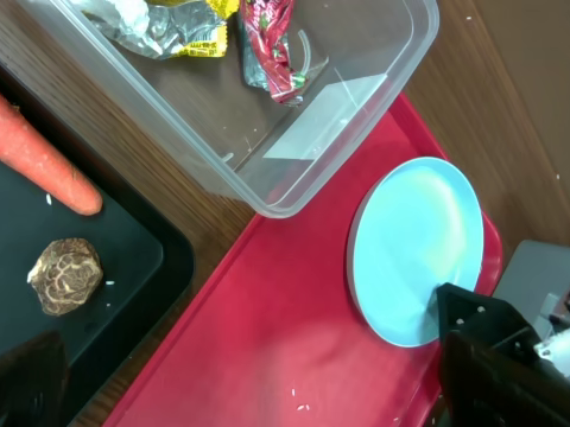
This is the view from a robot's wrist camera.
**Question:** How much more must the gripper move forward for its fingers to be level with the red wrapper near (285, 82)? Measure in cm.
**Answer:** approx. 22.2 centimetres

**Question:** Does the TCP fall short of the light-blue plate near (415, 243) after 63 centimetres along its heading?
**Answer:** no

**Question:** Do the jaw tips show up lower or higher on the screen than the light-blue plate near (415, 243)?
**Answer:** lower

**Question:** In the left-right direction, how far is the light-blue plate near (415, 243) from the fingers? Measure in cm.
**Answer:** 16.2 centimetres to the right

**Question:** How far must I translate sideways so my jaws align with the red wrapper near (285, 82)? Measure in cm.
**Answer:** 2.1 centimetres to the right

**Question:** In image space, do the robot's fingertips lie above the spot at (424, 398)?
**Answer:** yes

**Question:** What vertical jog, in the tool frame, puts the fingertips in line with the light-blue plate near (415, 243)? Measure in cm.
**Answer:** 12.7 centimetres down

